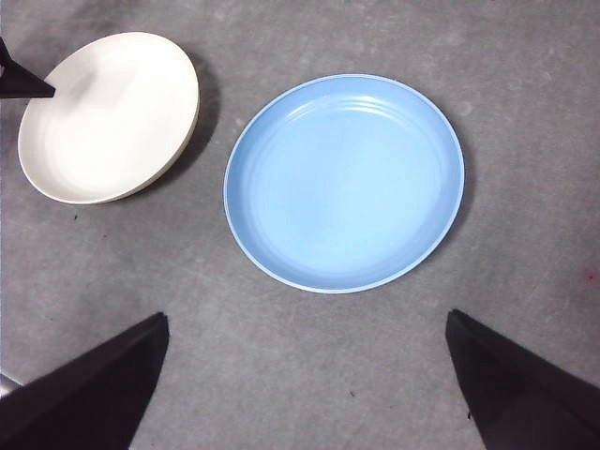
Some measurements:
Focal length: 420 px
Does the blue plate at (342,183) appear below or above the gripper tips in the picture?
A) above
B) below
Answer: A) above
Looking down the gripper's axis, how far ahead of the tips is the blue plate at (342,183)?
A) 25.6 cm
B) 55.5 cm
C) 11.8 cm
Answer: A) 25.6 cm
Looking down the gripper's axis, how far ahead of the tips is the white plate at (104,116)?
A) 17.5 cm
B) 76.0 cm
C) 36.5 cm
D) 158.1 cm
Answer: C) 36.5 cm
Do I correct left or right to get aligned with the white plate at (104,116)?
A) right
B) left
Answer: B) left
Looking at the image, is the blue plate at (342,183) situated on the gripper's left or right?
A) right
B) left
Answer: A) right
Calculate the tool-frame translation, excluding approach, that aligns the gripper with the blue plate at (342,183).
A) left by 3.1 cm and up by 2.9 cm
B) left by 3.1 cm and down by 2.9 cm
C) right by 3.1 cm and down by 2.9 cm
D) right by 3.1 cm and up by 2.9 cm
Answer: C) right by 3.1 cm and down by 2.9 cm
